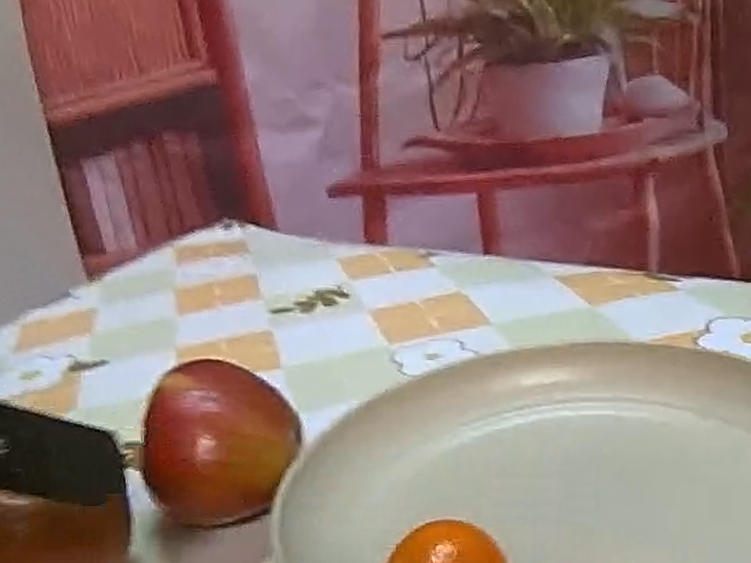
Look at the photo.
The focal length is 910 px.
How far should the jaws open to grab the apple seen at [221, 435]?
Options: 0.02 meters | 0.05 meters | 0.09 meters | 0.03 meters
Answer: 0.05 meters
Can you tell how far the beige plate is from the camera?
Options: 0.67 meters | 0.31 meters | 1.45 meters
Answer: 0.31 meters
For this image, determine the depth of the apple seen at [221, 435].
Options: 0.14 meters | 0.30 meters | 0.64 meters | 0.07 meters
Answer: 0.30 meters
